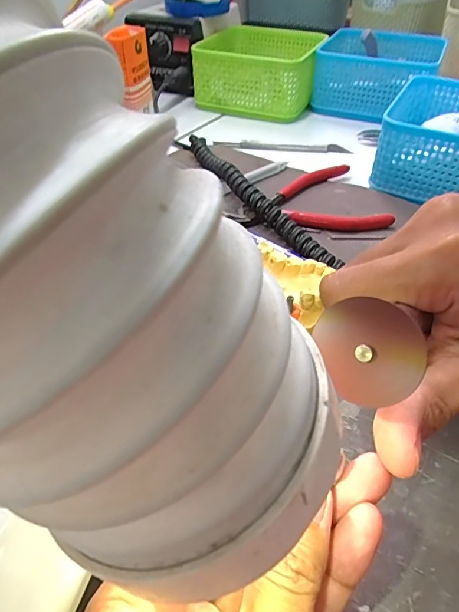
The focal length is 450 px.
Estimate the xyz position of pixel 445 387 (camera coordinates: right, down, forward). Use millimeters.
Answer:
(74, 28, 153)

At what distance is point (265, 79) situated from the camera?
0.474 meters

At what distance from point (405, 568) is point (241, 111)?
0.467 meters

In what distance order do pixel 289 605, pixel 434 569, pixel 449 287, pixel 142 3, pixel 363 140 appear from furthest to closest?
pixel 142 3
pixel 363 140
pixel 434 569
pixel 449 287
pixel 289 605

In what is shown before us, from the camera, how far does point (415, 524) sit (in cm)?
18.5

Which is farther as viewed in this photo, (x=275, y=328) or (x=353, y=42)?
(x=353, y=42)

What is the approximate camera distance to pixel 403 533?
0.599 ft

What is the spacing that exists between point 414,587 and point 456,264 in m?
0.122

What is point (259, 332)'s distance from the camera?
0.069 m

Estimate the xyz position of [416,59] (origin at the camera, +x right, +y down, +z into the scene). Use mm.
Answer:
(231, -305, 551)

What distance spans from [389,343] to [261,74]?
431mm

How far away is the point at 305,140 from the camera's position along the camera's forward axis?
51.4cm

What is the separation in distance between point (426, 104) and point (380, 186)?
0.419 ft

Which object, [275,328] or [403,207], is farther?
[403,207]

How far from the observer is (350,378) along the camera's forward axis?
0.131 m

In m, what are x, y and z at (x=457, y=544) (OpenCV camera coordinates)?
(0.092, 0.096, 0.179)

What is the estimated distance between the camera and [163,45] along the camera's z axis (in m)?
0.517

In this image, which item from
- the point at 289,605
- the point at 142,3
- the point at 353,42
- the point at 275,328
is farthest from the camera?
the point at 142,3

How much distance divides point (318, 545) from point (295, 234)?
0.751 ft

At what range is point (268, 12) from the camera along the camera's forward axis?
2.403 ft

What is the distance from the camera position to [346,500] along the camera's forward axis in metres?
0.136

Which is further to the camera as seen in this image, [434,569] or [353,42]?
[353,42]

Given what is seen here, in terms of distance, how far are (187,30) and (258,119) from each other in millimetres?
128
